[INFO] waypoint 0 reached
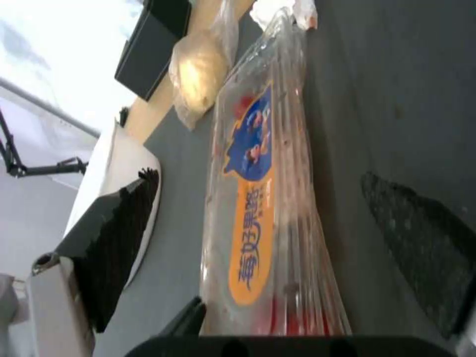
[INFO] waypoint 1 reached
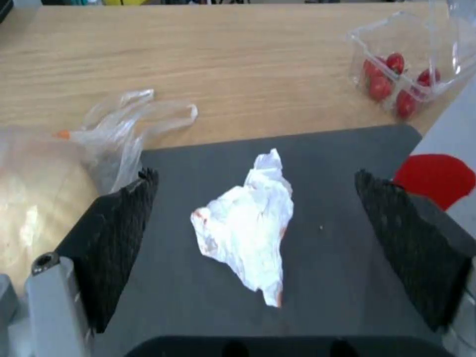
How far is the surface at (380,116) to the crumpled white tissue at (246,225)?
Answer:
Approximately 24.4 cm
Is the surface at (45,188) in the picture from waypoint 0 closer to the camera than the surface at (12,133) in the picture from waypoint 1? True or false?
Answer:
False
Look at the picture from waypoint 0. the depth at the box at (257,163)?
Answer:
Approximately 17.4 cm
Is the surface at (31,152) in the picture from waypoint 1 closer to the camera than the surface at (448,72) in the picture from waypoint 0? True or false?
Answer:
False
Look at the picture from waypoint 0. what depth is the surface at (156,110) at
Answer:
Approximately 58.6 cm
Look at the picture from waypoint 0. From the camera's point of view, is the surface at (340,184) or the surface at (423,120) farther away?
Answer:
The surface at (340,184)
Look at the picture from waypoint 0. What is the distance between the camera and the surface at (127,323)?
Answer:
Approximately 34.8 cm
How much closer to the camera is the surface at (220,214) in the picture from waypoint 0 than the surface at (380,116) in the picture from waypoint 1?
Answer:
12.4 cm
